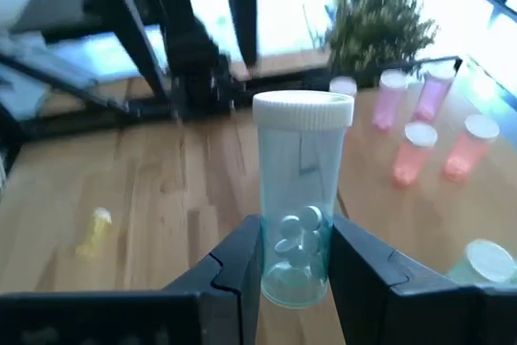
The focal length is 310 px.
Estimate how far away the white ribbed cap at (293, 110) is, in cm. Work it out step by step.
True span ≈ 2.7 cm
Edge pixels: (253, 110), (352, 110)
Span in the image = 352 − 253 = 99 px
Distance from the camera = focal length × true span / span in the image = 310 × 2.7 / 99 = 8.5 cm
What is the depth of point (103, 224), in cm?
46.1
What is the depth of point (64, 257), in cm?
43.7
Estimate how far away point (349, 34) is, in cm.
46.3
